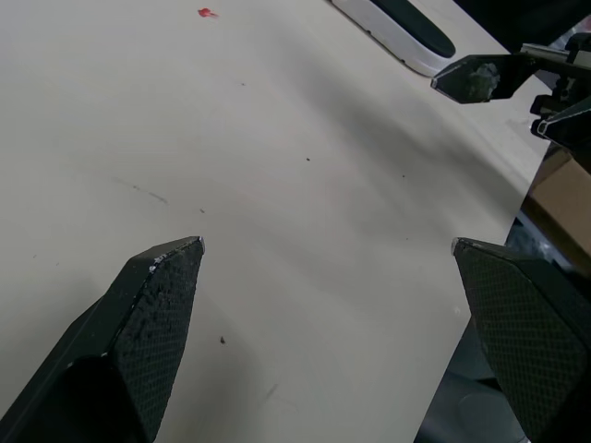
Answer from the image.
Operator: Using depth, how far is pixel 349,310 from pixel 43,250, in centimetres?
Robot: about 12.0 cm
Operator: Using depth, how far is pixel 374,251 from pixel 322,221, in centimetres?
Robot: about 3.2 cm
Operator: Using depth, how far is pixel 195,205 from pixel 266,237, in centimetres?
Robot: about 3.4 cm
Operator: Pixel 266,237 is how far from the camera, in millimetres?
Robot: about 163 mm
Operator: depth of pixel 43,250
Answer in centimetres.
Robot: about 11.7 cm
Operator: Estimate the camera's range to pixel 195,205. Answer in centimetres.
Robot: about 15.4 cm
